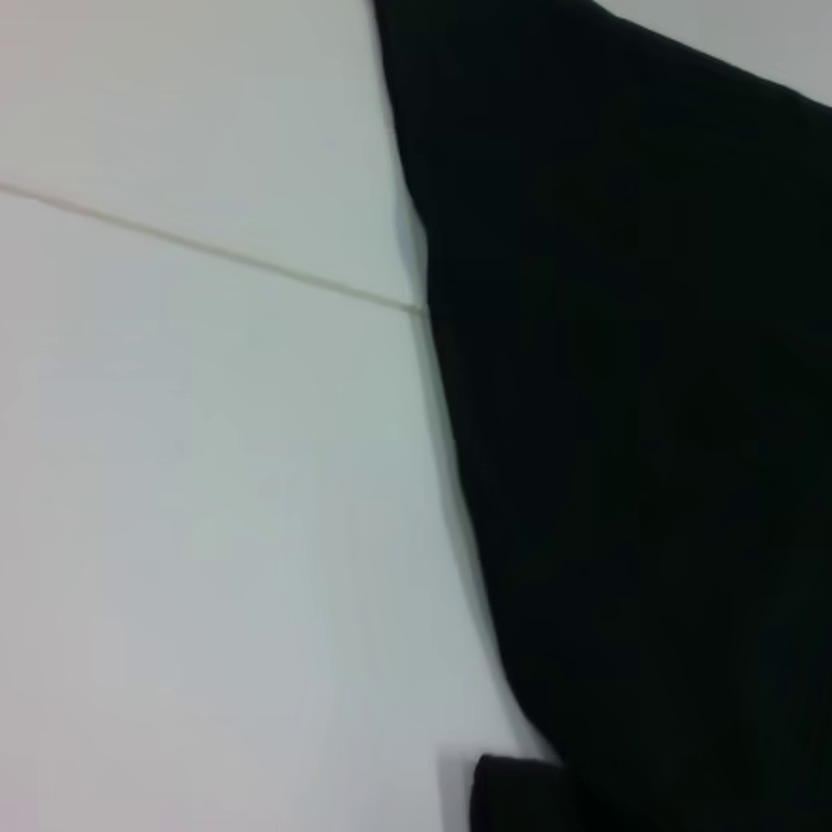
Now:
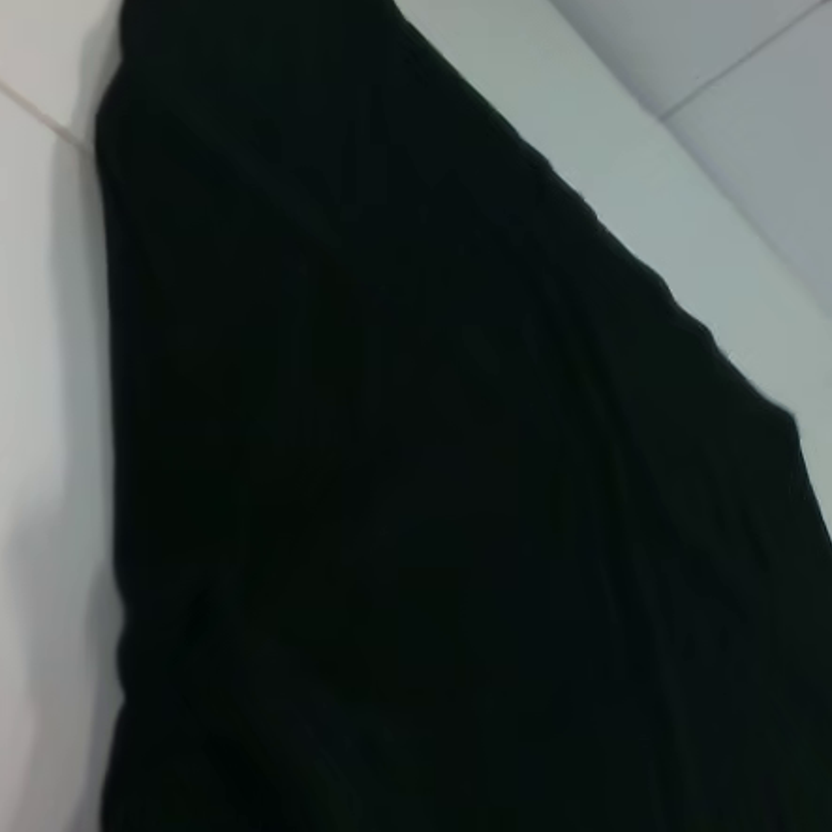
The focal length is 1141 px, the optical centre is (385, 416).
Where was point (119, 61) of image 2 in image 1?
[418, 214]
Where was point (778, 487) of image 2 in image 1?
out of view
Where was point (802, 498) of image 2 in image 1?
out of view
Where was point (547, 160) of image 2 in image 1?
[795, 87]
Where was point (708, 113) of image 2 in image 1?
out of view
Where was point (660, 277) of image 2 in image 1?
out of view
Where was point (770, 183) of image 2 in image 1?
out of view
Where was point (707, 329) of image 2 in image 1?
out of view
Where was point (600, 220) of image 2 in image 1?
out of view
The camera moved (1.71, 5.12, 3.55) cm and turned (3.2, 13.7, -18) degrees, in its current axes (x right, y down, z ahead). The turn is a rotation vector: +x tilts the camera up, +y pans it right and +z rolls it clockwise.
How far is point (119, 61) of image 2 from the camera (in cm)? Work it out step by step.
Same point in image 1: (418, 214)
Lens distortion: small
Corrected for the turn = (418, 214) rotated by (-3.2, -13.7, 18) degrees = (199, 253)
Parallax in y = 253 − 61 = 192 px
Pixels from centre = 253 − 416 = -163 px
Depth = (focal length × move down − pixels from centre × move ahead) / parallax = (1141 × 5.12 − (-163) × 3.55) / 192 = (5841.92 − (-578.65)) / 192 = 6420.57 / 192 = 33.4 cm
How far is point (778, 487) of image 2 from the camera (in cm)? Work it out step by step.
Same point in image 1: out of view, so can't triangulate
Depth ≈ 64.4 cm
